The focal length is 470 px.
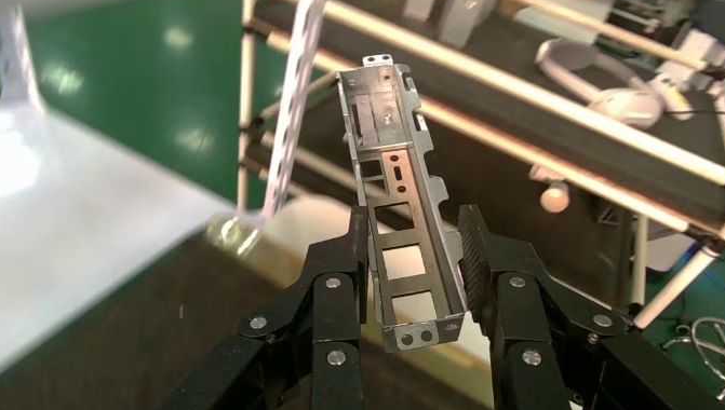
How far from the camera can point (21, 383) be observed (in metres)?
0.34

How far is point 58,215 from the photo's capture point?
1.889ft

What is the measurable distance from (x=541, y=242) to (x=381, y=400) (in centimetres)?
93.4

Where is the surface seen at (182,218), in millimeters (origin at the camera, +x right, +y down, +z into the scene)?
(-233, 18, 622)

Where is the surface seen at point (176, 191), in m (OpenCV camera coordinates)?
(-0.251, -0.018, 0.653)

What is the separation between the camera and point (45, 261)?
0.53 metres

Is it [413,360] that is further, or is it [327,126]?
[327,126]

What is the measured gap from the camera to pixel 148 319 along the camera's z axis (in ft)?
1.31

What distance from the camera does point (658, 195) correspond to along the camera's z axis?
34.22 inches

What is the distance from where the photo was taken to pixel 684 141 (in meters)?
1.01

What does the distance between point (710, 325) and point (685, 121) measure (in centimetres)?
149.4

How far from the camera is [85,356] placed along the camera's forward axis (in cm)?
36.8

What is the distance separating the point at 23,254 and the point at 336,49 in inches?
26.42

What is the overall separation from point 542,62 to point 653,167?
1.236 feet

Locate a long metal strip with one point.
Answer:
(402, 203)

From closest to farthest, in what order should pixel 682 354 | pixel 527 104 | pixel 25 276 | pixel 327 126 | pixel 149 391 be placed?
pixel 149 391, pixel 25 276, pixel 527 104, pixel 327 126, pixel 682 354

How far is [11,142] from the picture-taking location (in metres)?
0.63

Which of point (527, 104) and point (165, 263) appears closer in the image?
point (165, 263)
